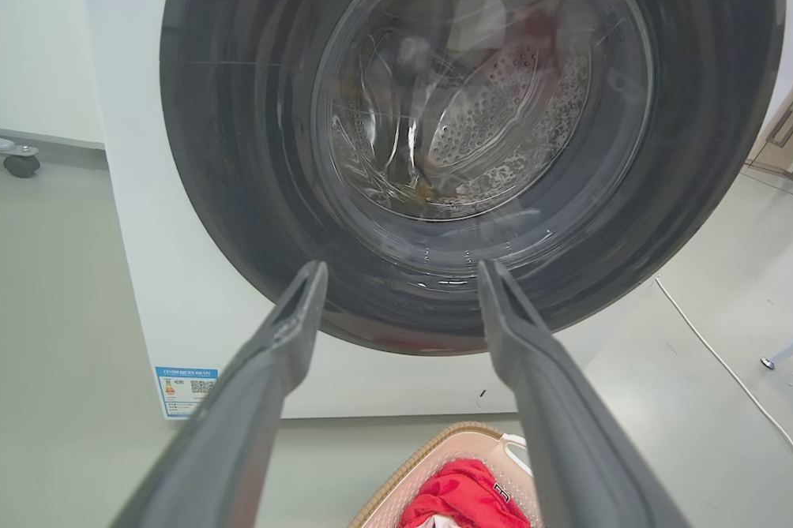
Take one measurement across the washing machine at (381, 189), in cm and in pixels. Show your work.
Actual size ≈ 57.0 cm
Edge pixels: (114, 189), (727, 189)
Size in the image = 727 − 114 = 613 px
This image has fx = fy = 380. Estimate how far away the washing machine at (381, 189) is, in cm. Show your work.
Depth = focal length × actual size / size in the image = 380 × 57.0 / 613 = 35.3 cm
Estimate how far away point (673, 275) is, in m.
1.361
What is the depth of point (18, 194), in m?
0.853
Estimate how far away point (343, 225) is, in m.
0.367
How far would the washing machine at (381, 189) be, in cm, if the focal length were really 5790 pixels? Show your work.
Depth = focal length × actual size / size in the image = 5790 × 57.0 / 613 = 538.4 cm
